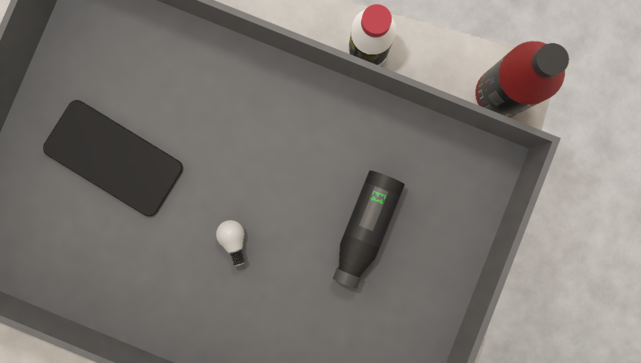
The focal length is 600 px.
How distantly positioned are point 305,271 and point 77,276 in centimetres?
26.6

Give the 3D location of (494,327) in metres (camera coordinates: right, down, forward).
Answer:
(0.399, 0.335, 1.382)

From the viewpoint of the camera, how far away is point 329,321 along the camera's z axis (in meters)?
0.70

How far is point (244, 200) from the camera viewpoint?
708 mm

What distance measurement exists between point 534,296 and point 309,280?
86.1 cm

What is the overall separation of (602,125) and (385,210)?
37.61 inches

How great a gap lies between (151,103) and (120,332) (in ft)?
0.88

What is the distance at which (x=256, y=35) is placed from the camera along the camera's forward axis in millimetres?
697

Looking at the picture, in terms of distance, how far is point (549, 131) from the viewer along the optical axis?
4.605 feet

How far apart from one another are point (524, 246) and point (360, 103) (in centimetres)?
83.5

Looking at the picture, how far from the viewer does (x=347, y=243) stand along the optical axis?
2.191 feet

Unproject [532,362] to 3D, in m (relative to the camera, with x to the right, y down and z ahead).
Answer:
(0.484, 0.414, 1.378)

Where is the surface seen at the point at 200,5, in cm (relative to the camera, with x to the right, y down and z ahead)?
(-13.2, -19.3, 66.3)

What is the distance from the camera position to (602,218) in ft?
4.57

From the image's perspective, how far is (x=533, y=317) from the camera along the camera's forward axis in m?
1.38

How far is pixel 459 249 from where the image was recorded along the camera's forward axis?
704mm

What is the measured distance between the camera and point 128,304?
27.66 inches

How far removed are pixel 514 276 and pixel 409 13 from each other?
0.66 m
